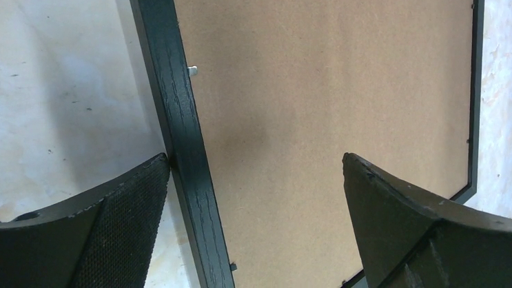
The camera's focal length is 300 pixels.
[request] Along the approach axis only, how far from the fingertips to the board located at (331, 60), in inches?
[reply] 3.2
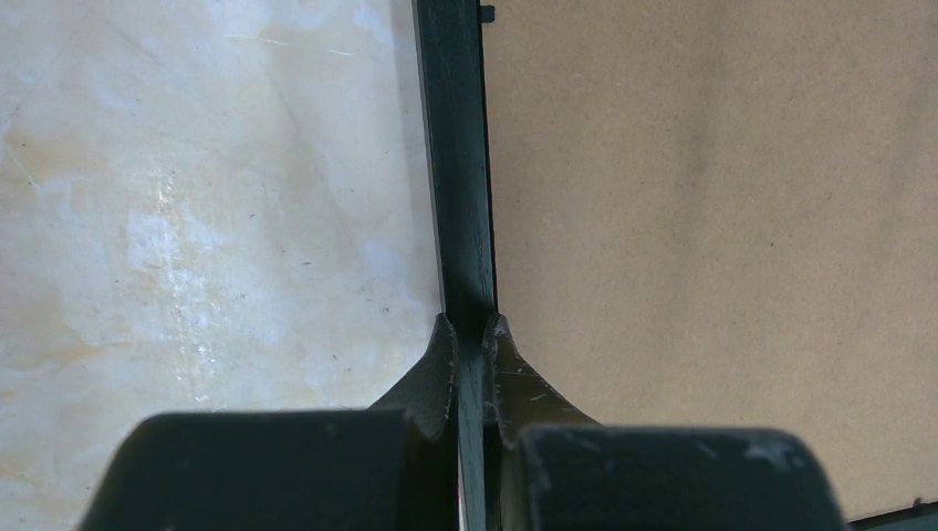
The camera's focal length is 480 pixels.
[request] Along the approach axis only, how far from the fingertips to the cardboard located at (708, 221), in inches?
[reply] 1.3
